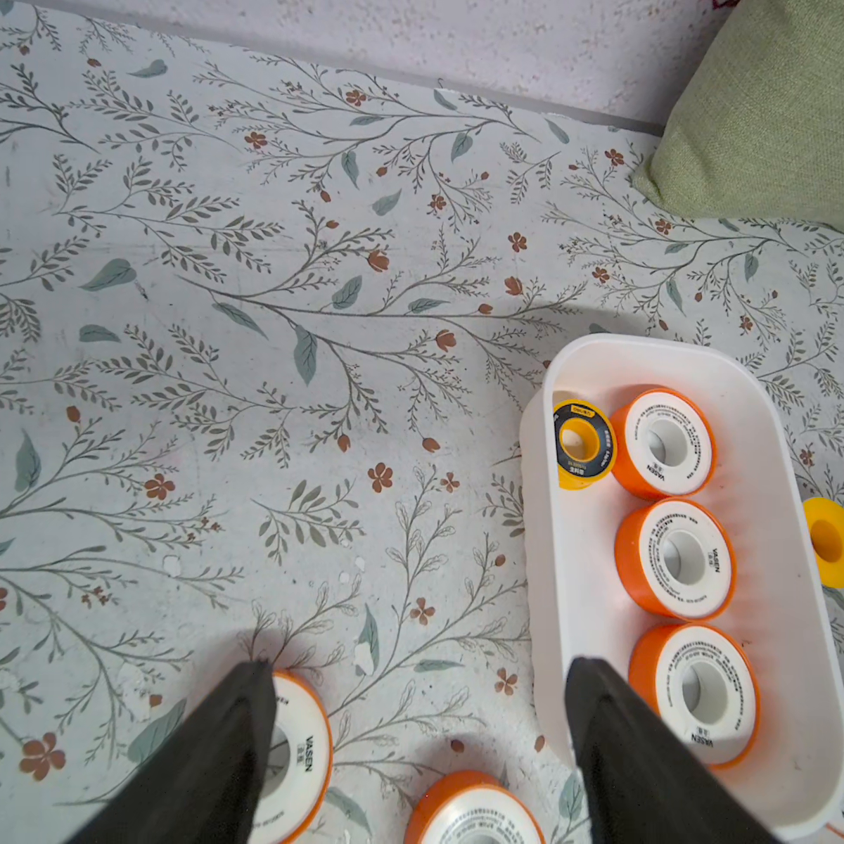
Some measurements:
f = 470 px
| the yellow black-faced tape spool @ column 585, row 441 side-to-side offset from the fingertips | right 104 mm |
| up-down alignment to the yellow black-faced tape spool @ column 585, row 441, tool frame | down 73 mm |
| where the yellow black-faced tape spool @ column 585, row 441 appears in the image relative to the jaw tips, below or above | above |
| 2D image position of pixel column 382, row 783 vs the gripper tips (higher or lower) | lower |
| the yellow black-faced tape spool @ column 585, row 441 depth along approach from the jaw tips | 222 mm |
